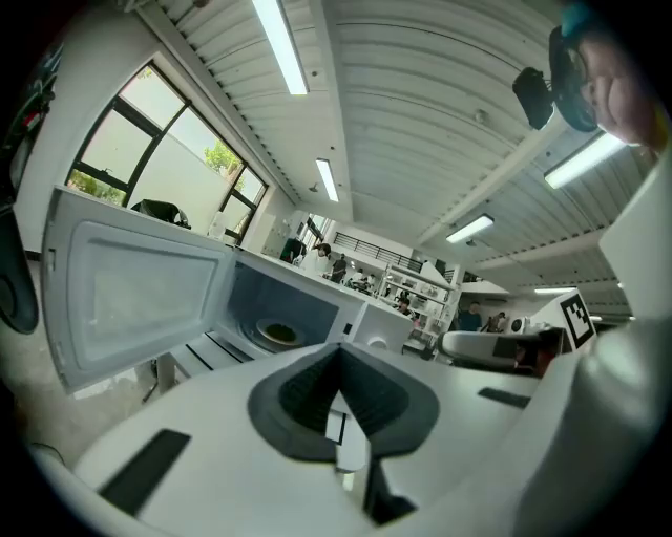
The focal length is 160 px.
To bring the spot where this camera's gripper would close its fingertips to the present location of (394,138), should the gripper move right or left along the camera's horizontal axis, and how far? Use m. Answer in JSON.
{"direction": "right", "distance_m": 0.563}

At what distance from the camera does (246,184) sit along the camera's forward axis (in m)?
2.418

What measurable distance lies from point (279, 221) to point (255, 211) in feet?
1.846

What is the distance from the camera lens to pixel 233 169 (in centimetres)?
204.7

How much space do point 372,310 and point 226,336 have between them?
312mm

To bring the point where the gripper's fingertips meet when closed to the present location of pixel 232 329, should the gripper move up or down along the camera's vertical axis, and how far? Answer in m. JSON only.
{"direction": "down", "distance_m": 0.089}

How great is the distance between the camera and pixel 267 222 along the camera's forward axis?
9.070 feet

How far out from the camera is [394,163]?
163.6cm

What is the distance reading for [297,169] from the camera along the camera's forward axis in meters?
2.532

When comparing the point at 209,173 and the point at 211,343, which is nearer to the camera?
the point at 211,343

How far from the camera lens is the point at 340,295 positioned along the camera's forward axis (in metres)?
0.282

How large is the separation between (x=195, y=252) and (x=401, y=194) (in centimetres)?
252.0

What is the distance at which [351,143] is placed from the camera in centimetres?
154.3

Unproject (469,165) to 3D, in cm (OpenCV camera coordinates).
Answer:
(135.4, -104.4, 118.0)

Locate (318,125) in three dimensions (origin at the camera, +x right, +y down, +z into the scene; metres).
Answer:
(-0.231, -1.631, 1.461)

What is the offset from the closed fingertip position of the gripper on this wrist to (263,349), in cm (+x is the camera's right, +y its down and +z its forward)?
(-16.6, 12.3, 17.9)

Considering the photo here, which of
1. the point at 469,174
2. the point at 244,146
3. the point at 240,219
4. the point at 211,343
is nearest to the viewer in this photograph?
the point at 211,343

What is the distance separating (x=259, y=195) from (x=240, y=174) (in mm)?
639

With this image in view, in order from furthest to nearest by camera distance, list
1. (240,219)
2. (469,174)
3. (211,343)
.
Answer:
1. (240,219)
2. (469,174)
3. (211,343)

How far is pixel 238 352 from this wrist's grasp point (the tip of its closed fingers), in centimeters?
31.6

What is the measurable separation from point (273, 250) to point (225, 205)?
1245 millimetres

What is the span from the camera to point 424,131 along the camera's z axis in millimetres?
1090

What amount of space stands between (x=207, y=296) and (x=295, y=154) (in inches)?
104.15

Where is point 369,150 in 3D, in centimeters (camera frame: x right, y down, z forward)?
(35.5, -135.3, 158.8)

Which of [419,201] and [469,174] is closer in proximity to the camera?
[469,174]

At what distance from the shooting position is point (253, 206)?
2.771 metres

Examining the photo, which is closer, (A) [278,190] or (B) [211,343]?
(B) [211,343]
